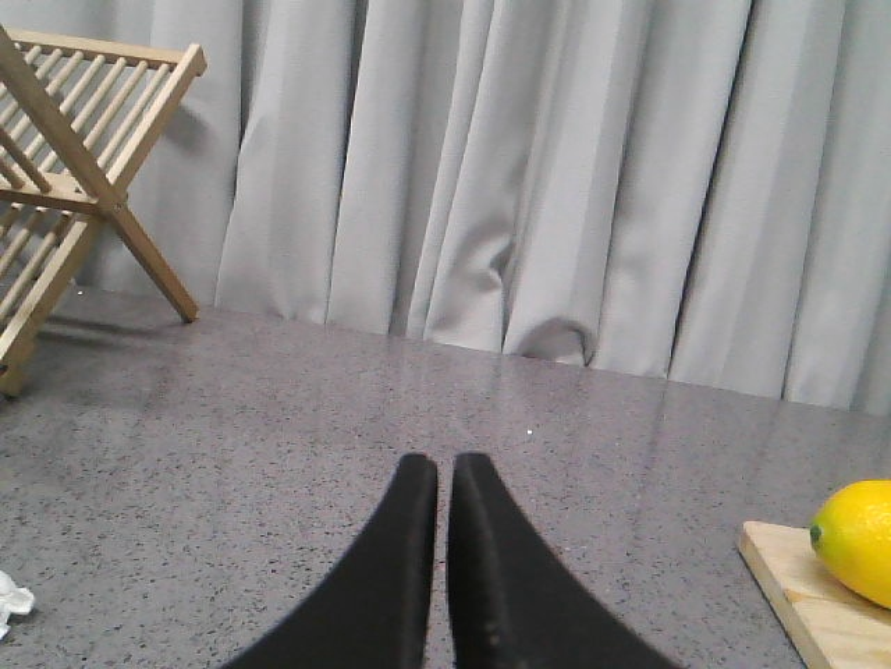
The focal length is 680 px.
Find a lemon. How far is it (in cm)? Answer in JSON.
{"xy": [852, 526], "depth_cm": 34.2}
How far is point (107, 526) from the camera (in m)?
0.36
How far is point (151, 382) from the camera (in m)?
0.55
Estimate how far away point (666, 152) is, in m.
0.70
